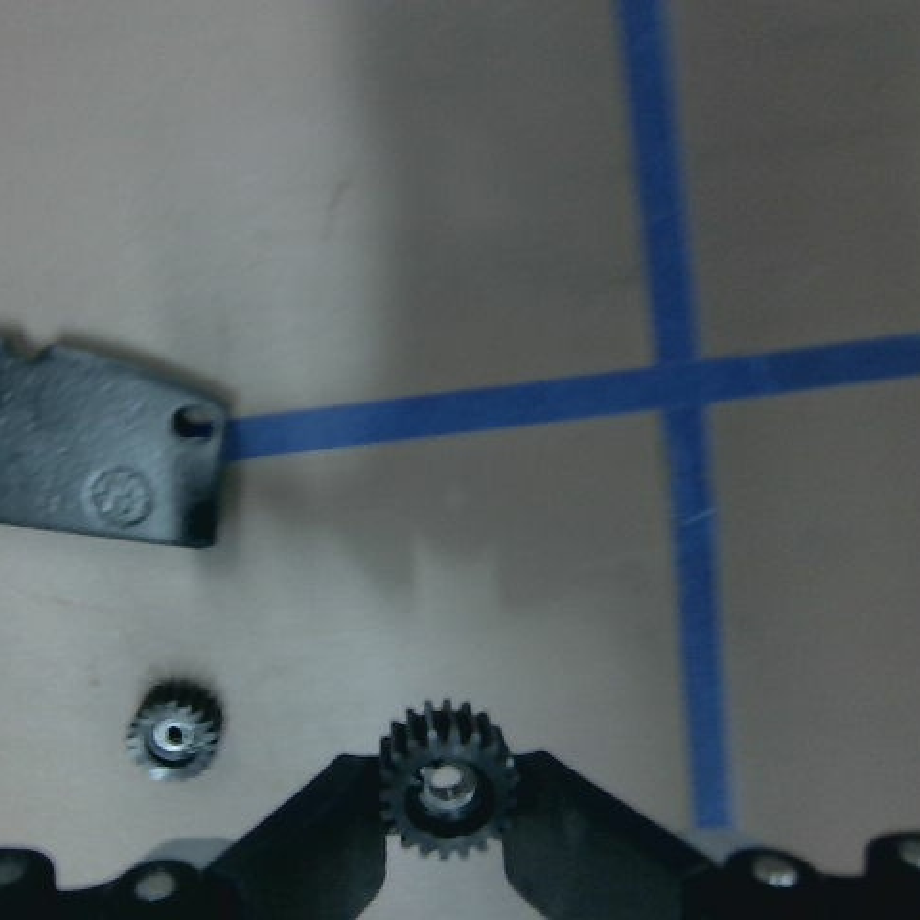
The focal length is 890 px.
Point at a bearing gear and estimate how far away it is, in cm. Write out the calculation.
Pixel: (447, 765)
Edge pixels: (445, 700), (452, 851)
Size in the image = sqrt((452 - 445)^2 + (851 - 700)^2) = 151 px
True size ≈ 2.4 cm
Depth = focal length * true size / size in the image = 890 * 2.4 / 151 = 14.1 cm
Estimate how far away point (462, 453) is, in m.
0.206
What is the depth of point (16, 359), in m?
0.191
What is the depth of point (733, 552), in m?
0.211
